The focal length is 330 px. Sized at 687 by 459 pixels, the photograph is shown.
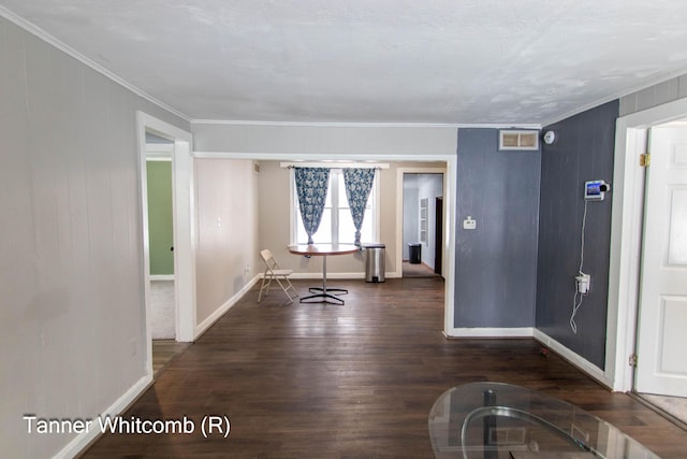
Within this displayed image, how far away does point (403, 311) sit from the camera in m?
4.62

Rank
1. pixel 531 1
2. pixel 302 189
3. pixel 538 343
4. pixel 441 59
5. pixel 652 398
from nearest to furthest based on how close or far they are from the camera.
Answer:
pixel 531 1 → pixel 441 59 → pixel 652 398 → pixel 538 343 → pixel 302 189

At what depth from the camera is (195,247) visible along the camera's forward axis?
3.58m

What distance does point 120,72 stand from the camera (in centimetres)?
221

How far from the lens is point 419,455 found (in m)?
1.92

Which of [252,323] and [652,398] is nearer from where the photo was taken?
[652,398]

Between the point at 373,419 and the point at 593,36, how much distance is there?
259cm

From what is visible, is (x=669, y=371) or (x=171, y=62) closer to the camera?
(x=171, y=62)

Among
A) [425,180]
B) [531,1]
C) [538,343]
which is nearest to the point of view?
[531,1]

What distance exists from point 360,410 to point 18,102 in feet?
8.63

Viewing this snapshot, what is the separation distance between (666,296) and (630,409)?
2.86ft

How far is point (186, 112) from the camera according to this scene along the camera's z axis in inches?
125

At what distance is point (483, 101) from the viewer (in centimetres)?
278

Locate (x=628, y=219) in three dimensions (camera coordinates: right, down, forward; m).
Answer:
(2.17, -0.07, 2.53)

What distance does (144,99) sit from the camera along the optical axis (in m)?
2.65

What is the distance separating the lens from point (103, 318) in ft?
7.06

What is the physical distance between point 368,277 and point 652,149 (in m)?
4.61

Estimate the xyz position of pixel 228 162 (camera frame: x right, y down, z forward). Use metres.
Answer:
(-1.60, -0.92, 4.58)

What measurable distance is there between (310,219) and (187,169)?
3352 mm

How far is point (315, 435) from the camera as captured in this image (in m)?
2.10

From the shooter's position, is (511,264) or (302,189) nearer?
(511,264)

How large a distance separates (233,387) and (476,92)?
301 cm

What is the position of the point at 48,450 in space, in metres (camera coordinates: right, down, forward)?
(-1.53, 1.15, 1.72)
